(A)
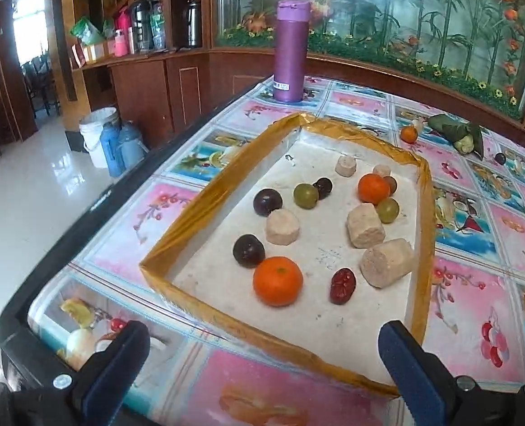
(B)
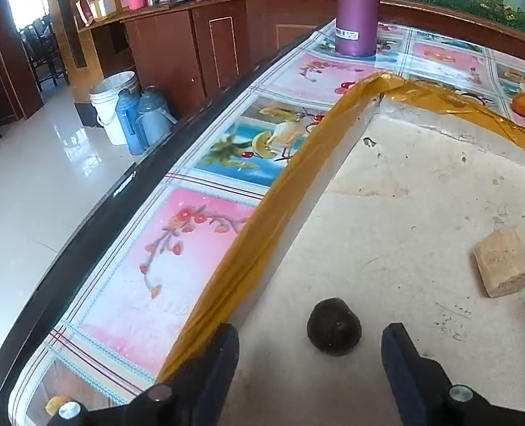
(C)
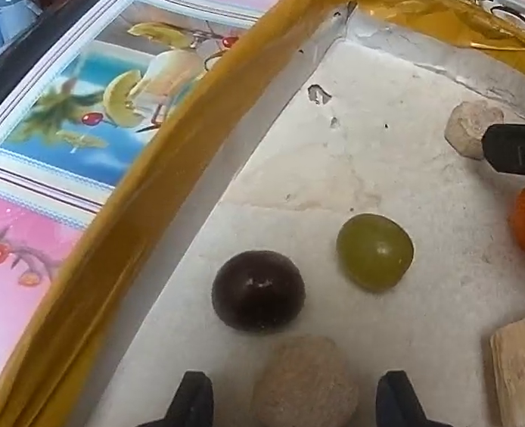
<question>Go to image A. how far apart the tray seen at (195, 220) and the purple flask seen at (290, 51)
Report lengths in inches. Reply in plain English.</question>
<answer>Just about 17 in.</answer>
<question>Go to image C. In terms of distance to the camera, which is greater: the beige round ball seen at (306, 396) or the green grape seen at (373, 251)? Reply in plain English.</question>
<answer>The green grape is farther.</answer>
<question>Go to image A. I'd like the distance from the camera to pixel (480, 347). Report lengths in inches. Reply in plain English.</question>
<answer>Close to 6 in.</answer>
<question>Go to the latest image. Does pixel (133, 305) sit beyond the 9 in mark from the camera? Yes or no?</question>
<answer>No</answer>
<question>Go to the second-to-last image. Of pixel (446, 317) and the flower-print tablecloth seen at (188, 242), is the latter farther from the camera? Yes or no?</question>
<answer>Yes</answer>
